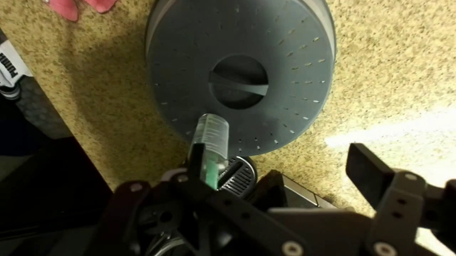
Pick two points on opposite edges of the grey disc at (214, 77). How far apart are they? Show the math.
True span ≈ 20.6 cm
Opposite edges: (148, 77), (331, 77)
Span in pixels = 331 - 148 = 183 px
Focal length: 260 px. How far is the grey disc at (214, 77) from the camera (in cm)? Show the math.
Distance from the camera = focal length × true span / span in pixels = 260 × 20.6 / 183 = 29.3 cm
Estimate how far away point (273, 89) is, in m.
0.30
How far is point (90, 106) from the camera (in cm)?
41.1
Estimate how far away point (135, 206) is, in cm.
9.6
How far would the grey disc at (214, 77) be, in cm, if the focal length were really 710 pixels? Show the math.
Distance from the camera = focal length × true span / span in pixels = 710 × 20.6 / 183 = 79.9 cm
